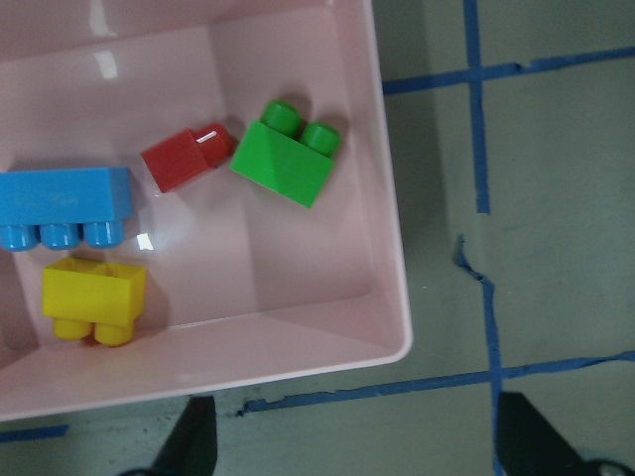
(1) How far is the green block at (294, 168) from the tool's pointing line, up or down, in the wrist camera image? In cm, please.
Solution: Up: 9.2 centimeters
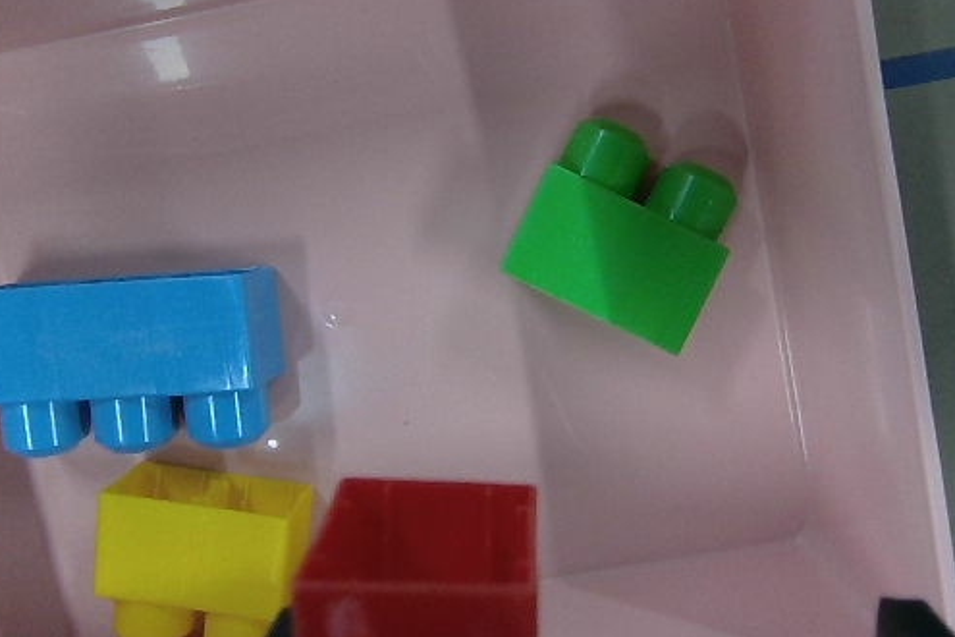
(2) How far is the blue block at (105, 352) from the tool's pointing line, up or down, in the wrist camera image? In cm, please.
Solution: Up: 3.0 centimeters
